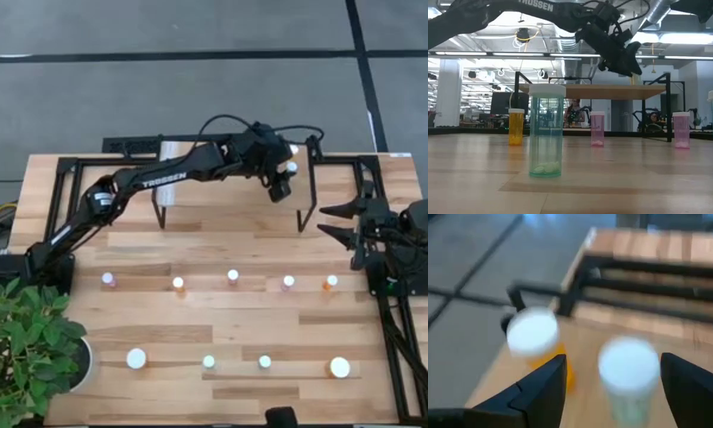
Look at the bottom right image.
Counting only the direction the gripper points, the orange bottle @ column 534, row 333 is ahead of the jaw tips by 0.6 cm.
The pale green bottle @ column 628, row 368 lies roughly 1.6 cm from the fingertips.
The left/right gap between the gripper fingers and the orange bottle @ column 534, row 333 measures 3.8 cm to the left.
